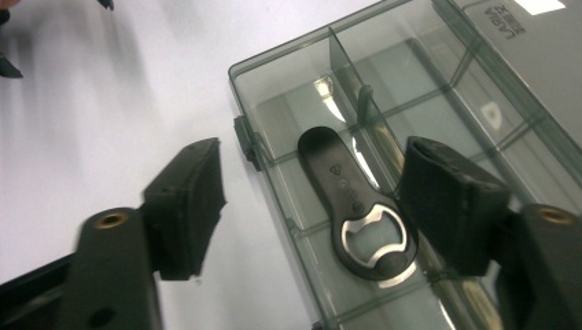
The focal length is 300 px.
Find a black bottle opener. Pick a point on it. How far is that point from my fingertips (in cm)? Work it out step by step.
Where the fingertips would meet: pixel (314, 182), depth ≈ 11.2 cm
Black bottle opener: pixel (356, 205), depth ≈ 16.8 cm
Ahead = object depth − fingertip depth = 16.8 − 11.2 = 5.6 cm
Right of the fingertips ≈ 2.8 cm
Down from the fingertips ≈ 1.6 cm
Total distance = √(ahead² + right² + down²) = √(5.6² + 2.8² + 1.6²) = 6.5 cm
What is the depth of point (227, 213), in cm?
18.8
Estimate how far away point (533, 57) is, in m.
0.171
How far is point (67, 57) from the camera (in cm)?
26.1
